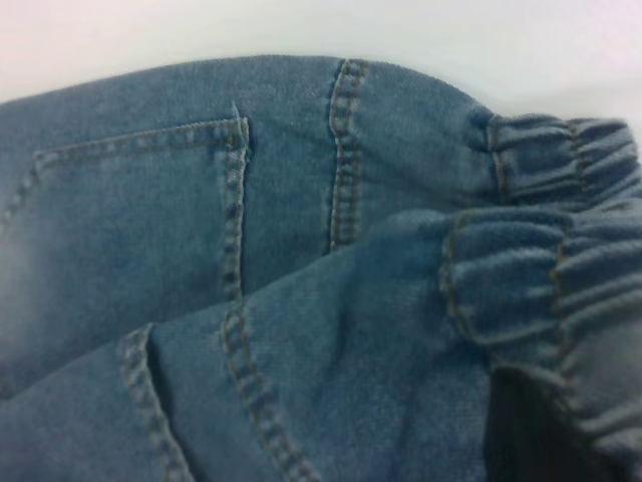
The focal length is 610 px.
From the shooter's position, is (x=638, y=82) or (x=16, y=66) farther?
(x=16, y=66)

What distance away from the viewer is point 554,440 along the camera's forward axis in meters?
0.096

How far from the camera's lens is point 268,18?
1.001 feet

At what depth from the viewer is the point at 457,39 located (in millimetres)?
269

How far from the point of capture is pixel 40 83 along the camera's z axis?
1.123 ft

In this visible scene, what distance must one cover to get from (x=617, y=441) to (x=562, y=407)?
12mm

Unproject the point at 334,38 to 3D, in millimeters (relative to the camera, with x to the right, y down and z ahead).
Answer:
(9, -98, 291)

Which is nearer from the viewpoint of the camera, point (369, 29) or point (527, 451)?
point (527, 451)

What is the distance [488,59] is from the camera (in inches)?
10.35

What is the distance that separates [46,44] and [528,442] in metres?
0.347

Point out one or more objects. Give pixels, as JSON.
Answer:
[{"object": "waistband", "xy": [542, 271]}]

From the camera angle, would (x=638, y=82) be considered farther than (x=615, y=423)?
Yes

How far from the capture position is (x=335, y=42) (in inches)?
11.41

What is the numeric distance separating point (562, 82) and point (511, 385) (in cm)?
17.4

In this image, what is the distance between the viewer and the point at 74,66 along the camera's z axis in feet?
1.111

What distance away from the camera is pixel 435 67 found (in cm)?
27.1

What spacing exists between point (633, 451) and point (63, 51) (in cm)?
34.5

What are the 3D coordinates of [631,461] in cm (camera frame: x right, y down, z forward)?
(4.6, 3.2, 9.0)
